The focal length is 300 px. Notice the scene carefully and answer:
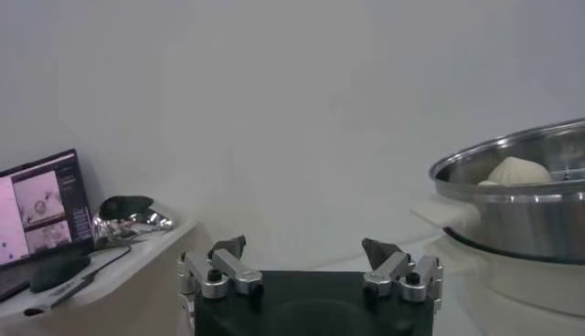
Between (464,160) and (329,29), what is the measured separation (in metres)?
0.396

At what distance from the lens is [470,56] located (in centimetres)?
63.4

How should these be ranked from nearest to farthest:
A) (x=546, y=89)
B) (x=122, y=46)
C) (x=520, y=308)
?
1. (x=520, y=308)
2. (x=546, y=89)
3. (x=122, y=46)

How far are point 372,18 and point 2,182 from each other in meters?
0.951

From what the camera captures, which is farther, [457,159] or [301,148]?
[301,148]

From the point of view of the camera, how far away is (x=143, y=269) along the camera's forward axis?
2.514 feet

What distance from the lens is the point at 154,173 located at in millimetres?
726

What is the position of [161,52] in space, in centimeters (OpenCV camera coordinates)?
(-30.5, -26.9, 68.8)

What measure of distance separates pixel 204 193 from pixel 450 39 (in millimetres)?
647

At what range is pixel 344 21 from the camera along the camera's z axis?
0.648m

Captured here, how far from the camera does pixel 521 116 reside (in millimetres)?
639

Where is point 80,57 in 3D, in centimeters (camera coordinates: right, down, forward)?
(-50.3, -26.3, 70.2)

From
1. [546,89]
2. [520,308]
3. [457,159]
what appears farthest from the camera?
[546,89]

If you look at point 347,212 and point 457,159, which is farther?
point 347,212

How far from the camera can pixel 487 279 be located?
1.052 ft

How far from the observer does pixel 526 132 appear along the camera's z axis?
452 mm

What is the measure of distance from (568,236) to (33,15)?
1.035 metres

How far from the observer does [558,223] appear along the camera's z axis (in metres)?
0.247

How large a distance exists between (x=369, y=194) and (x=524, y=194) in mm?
441

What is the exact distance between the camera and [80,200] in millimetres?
707

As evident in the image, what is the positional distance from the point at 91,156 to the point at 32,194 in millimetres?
164

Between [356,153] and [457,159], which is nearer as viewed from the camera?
[457,159]

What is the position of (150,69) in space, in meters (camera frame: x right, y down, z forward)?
(-0.334, -0.232, 0.695)
